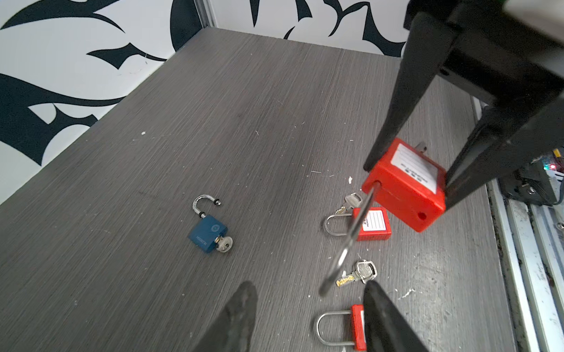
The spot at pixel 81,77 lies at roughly 48.5 centimeters from the camera.
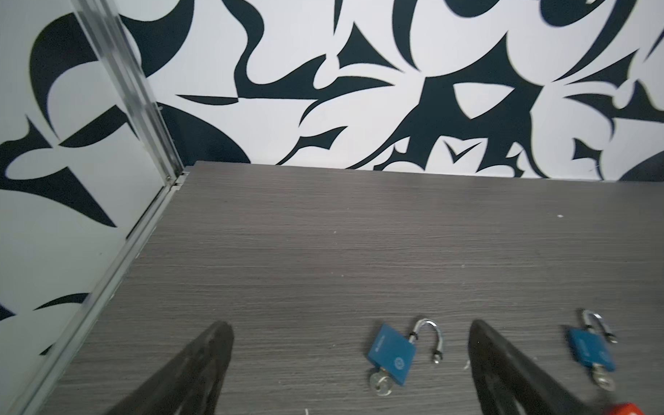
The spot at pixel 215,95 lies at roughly 43.8 centimeters from the camera.
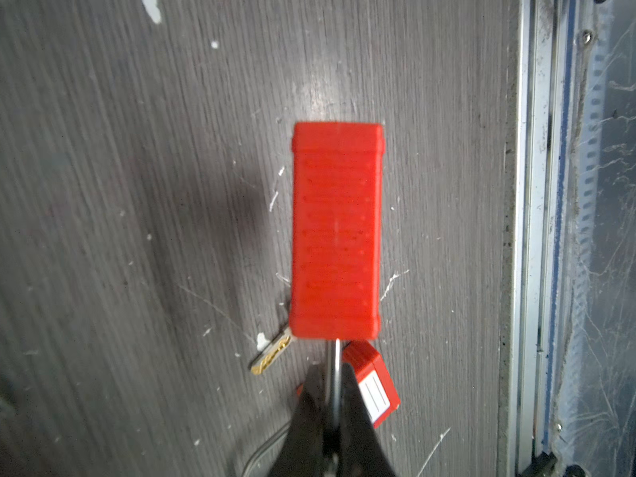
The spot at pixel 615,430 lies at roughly 38.2 centimeters from the camera.
